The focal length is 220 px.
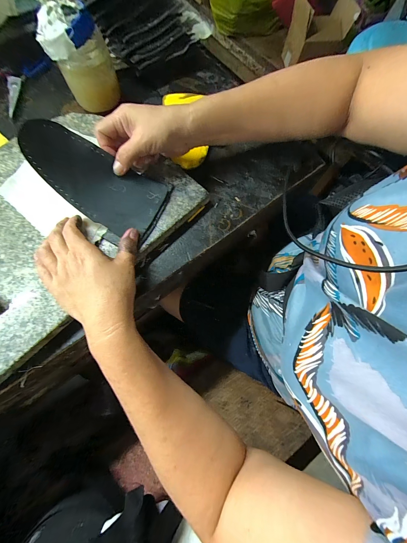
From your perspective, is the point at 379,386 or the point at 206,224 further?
the point at 206,224

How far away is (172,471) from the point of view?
199 mm

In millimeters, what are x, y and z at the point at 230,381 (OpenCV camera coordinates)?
(61, 247, 499)

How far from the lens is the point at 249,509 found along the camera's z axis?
0.572 ft

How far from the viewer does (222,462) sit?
0.208 metres

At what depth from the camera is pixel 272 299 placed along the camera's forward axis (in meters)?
0.366

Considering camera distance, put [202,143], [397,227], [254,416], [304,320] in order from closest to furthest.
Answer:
[397,227], [304,320], [202,143], [254,416]

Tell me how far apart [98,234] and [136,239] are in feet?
0.171

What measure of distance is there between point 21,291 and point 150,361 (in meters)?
0.180

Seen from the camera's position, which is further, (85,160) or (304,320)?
(85,160)

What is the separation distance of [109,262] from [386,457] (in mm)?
265

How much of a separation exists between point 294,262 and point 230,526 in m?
0.311

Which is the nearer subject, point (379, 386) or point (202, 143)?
point (379, 386)

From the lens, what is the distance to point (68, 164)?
0.258m

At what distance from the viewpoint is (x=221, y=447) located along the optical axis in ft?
0.715

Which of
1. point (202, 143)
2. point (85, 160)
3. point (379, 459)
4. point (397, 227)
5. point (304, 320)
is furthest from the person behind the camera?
point (202, 143)

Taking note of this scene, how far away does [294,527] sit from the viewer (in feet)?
0.472

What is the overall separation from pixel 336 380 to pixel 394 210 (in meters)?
0.150

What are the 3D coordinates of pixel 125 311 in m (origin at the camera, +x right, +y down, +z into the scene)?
(-0.077, 0.039, 0.219)

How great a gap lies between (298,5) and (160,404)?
1.072 metres

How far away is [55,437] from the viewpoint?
75.4cm

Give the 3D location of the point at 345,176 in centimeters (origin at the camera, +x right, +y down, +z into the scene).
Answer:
(22.3, -14.9, 34.6)

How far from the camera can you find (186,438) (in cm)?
20.4
